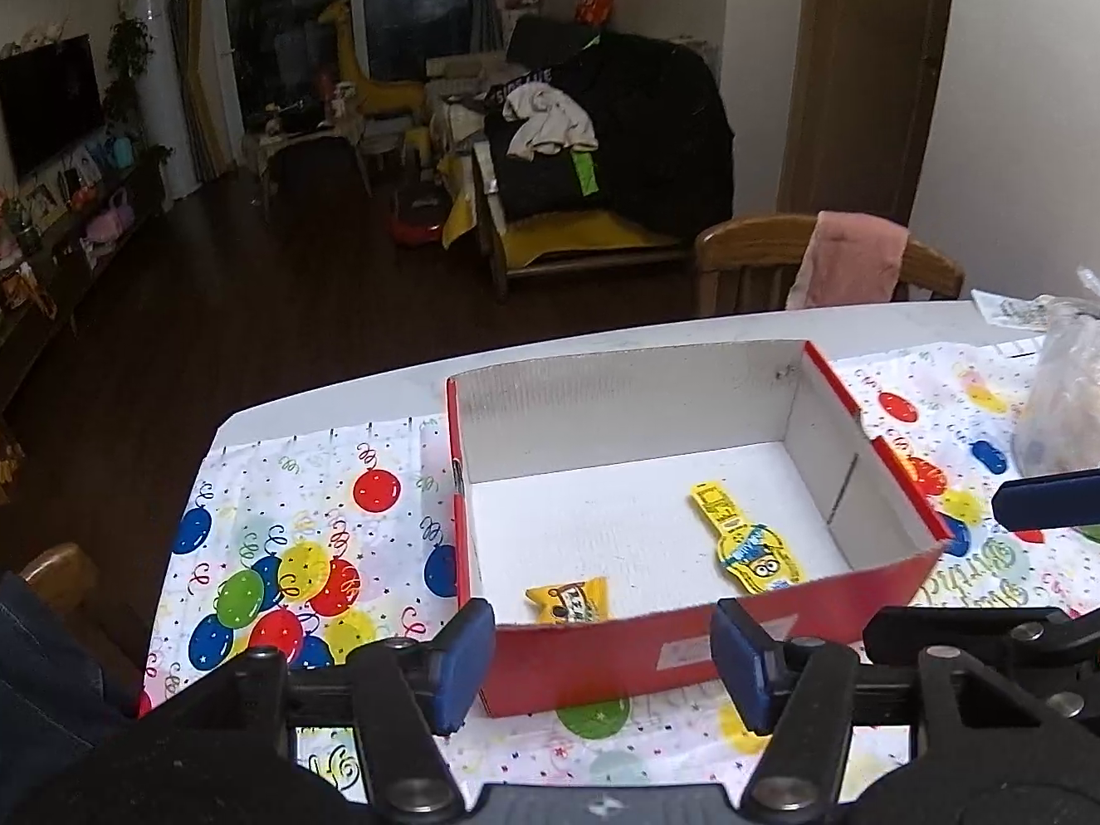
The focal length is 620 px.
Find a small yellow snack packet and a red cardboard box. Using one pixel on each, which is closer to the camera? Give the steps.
Small yellow snack packet: at (569, 602), depth ≈ 39.0 cm
Red cardboard box: at (694, 650), depth ≈ 32.9 cm
Comparison: 32.9 < 39.0
Closer: red cardboard box
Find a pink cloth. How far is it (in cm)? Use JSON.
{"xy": [852, 260], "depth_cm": 87.1}
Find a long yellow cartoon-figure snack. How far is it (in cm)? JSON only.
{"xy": [744, 542], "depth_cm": 44.1}
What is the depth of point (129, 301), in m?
2.290
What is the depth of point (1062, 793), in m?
0.048
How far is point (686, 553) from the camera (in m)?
0.447
